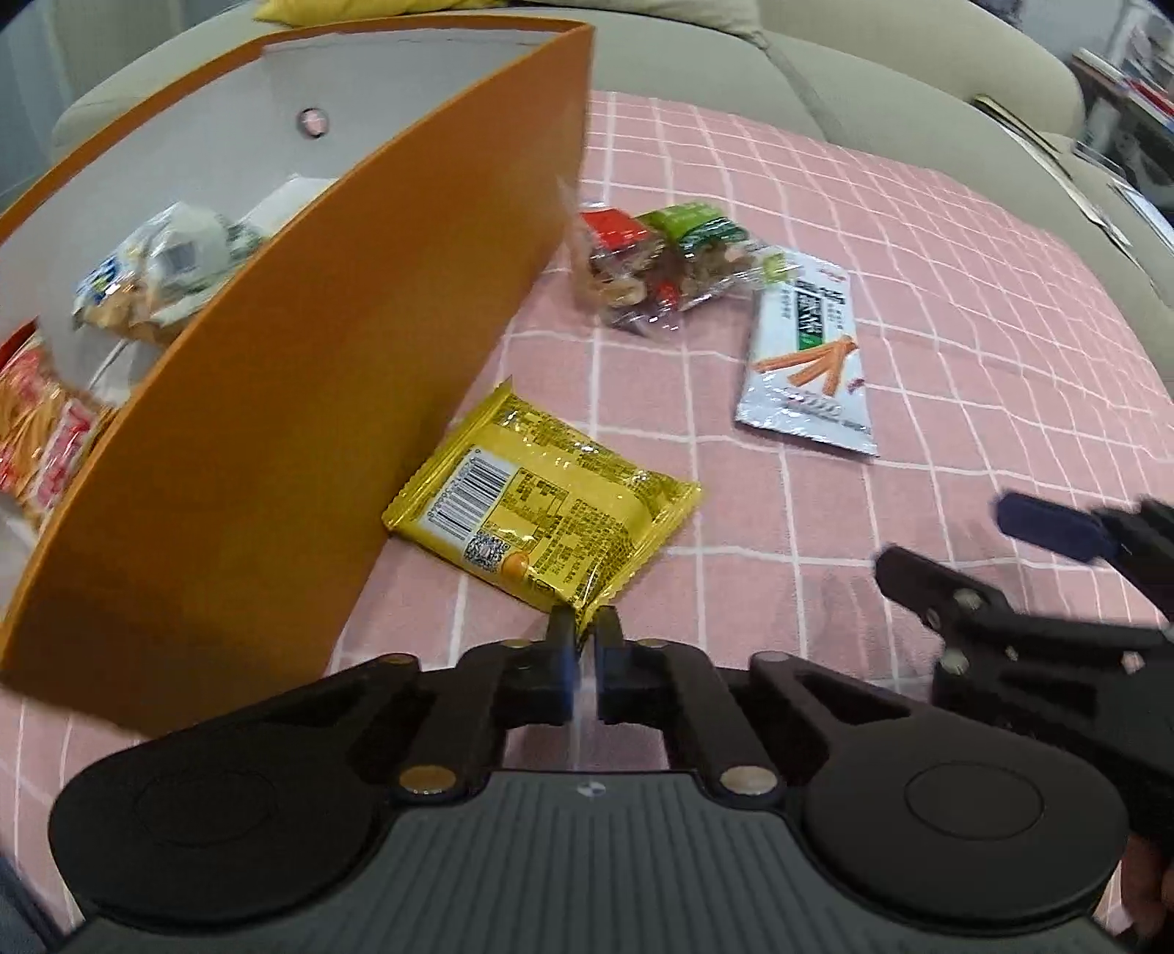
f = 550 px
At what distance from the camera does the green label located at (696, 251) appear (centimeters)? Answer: 21.6 centimeters
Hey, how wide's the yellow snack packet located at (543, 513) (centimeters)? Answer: 7.7 centimeters
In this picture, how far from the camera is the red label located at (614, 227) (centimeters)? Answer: 20.8 centimeters
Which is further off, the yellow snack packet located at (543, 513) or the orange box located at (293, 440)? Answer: The yellow snack packet
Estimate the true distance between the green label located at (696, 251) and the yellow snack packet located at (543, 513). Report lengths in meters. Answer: 0.134 meters
